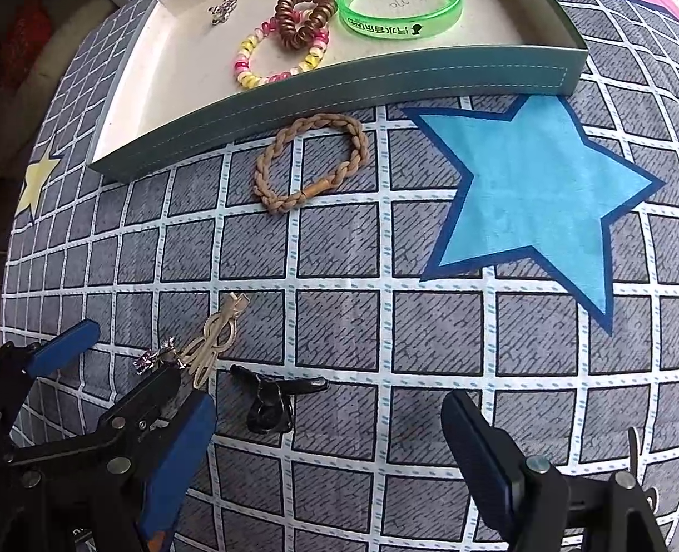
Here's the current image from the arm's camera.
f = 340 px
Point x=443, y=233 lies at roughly 5 in from the camera.
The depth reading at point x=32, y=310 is 9 in.
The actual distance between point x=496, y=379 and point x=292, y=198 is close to 5 in.
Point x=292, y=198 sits 6 in from the camera.
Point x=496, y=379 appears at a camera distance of 5 in.
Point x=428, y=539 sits 5 in from the camera.
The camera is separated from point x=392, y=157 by 6 in.
